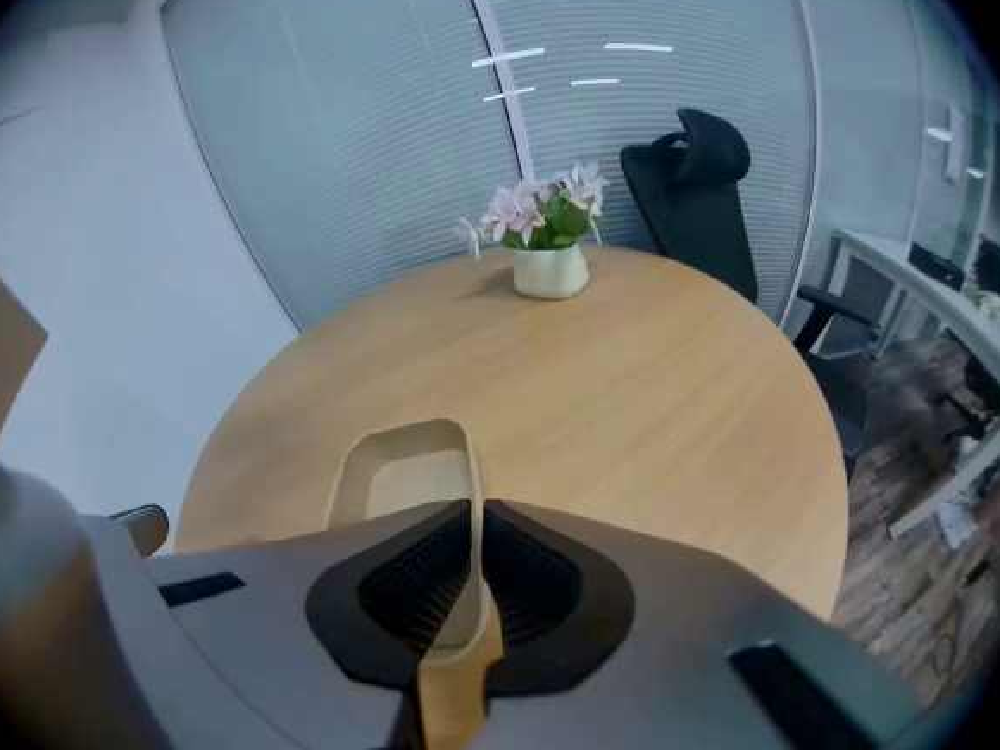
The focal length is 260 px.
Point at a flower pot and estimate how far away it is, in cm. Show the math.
Location: (542, 271)
Opposite edges: (515, 277), (587, 268)
Span in pixels = sqrt((587 - 515)**2 + (277 - 268)**2) = 73 px
True span ~ 11.1 cm
Depth = focal length * true span / span in pixels = 260 * 11.1 / 73 = 39.5 cm
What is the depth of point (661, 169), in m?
0.37
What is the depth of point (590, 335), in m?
0.31
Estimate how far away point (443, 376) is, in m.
0.31
